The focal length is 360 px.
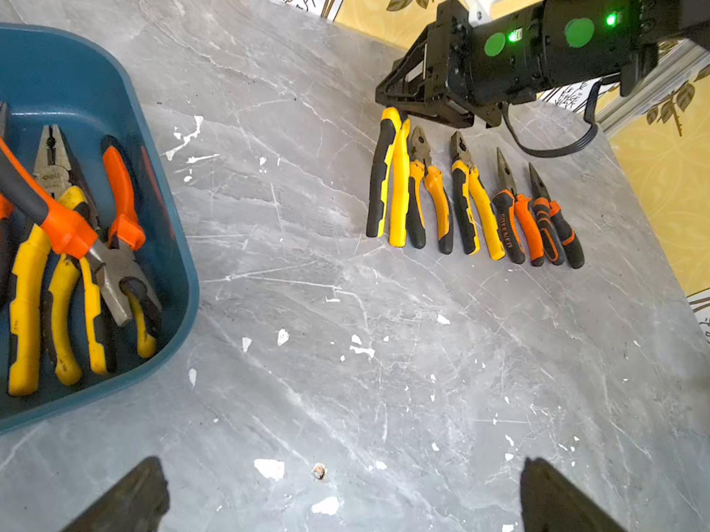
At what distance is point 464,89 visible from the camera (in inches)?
10.85

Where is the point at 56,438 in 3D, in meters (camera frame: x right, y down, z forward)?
(-0.179, 0.097, 0.208)

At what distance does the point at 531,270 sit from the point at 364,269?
234 millimetres

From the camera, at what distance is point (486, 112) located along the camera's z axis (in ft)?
0.95

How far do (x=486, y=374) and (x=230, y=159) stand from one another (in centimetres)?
31.8

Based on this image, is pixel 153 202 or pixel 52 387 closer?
pixel 52 387

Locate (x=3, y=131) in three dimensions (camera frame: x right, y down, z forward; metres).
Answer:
(-0.252, -0.090, 0.249)

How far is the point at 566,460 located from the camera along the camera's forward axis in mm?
361

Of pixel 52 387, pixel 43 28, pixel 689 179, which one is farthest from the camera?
pixel 689 179

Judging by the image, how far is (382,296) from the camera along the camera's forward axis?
351mm

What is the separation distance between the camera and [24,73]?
0.26m

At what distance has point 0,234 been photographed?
0.22 m

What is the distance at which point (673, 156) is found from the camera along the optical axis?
2.256 feet

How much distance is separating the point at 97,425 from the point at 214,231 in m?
0.15

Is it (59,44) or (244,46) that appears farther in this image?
(244,46)

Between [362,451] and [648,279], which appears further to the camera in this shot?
[648,279]

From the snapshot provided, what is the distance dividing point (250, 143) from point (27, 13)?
0.22 meters

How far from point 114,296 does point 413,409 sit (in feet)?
0.79

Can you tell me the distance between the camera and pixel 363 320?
0.33 m

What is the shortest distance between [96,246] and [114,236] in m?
0.02

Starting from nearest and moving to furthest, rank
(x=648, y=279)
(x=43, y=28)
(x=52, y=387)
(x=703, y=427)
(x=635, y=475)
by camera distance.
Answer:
(x=52, y=387)
(x=43, y=28)
(x=635, y=475)
(x=703, y=427)
(x=648, y=279)

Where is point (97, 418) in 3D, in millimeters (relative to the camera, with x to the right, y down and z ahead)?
(-163, 90, 220)

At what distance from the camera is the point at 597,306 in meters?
0.49
